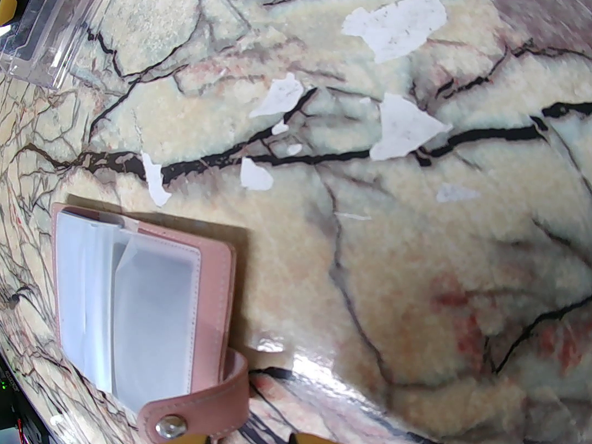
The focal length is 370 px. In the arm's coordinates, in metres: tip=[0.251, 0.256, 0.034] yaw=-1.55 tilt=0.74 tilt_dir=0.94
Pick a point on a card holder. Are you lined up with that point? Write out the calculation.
Card holder: pixel (145, 293)
Going straight down, the gripper lands at: (320, 375)
Offset right in the picture ≈ -0.079 m
Offset up in the picture ≈ 0.021 m
Picture right, in the arm's axes = (cos(yaw), sin(yaw)) = (cos(-1.55), sin(-1.55)) = (0.021, -1.000)
Picture up, in the arm's axes = (-sin(yaw), cos(yaw)) = (1.000, 0.021)
Move = offset right * picture right + offset up * picture up = -0.079 * (0.021, -1.000) + 0.021 * (1.000, 0.021) = (0.019, 0.079) m
New position = tip + move = (0.251, 0.256) + (0.019, 0.079) = (0.270, 0.335) m
Distance to move = sqrt(0.019^2 + 0.079^2) = 0.081 m
Lined up (within 0.02 m)? 0.081 >= 0.02, so no
